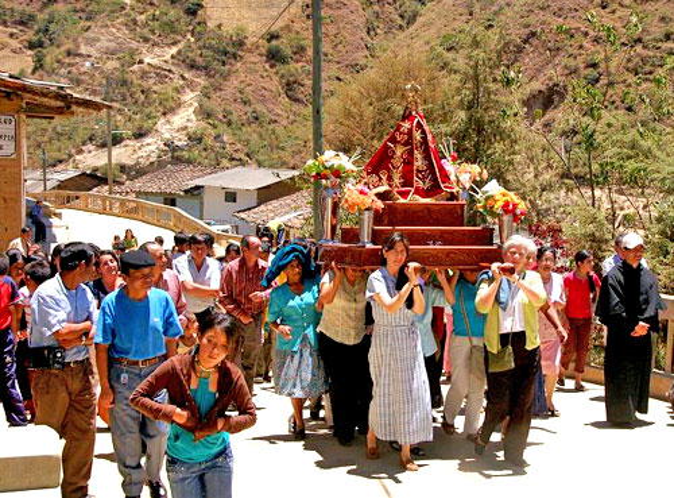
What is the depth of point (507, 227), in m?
8.570
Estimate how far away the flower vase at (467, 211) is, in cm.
929.7
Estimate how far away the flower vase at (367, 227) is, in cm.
828.1
